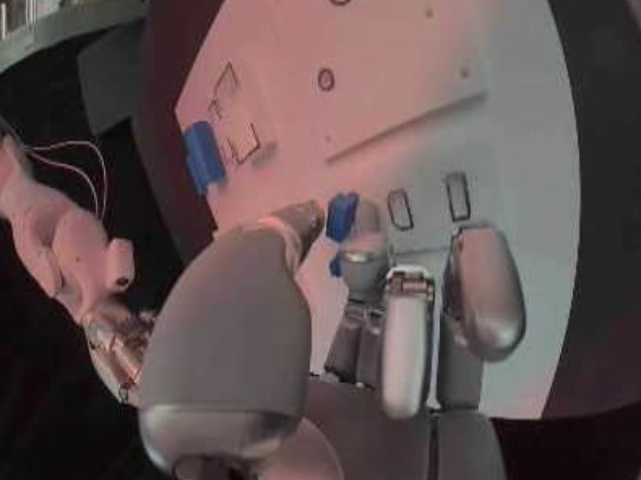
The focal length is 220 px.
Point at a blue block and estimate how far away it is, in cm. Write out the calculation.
Position in the image: (203, 156)
Endpoints: (193, 125), (210, 182)
Size in the image = √((210 - 193)² + (182 - 125)²) = 59 px
Actual size ≈ 5.9 cm
Distance = focal length × actual size / size in the image = 220 × 5.9 / 59 = 22.0 cm
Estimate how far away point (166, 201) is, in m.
0.45
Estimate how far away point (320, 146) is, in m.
0.15
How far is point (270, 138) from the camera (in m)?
0.18
